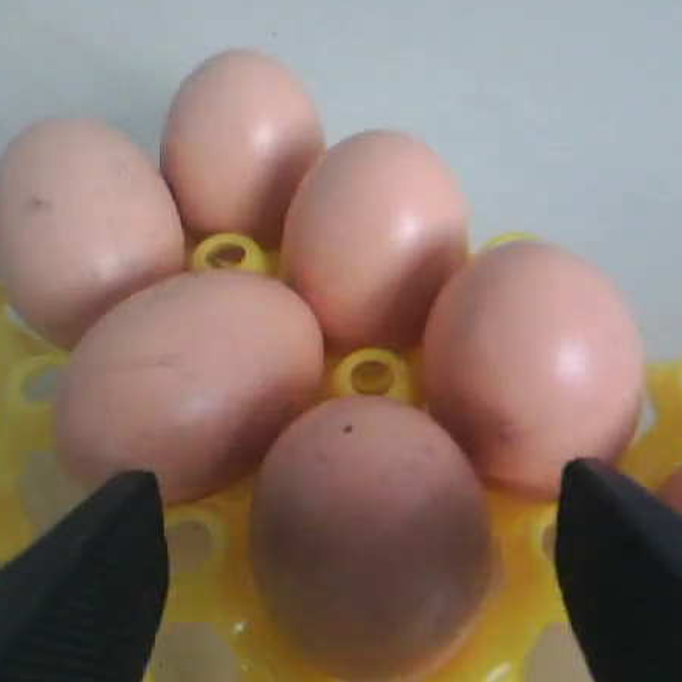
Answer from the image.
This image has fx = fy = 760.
For my lab report, what is the width of the brown egg at (367,532), in mm? Format: JSON
Answer: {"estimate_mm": 42}
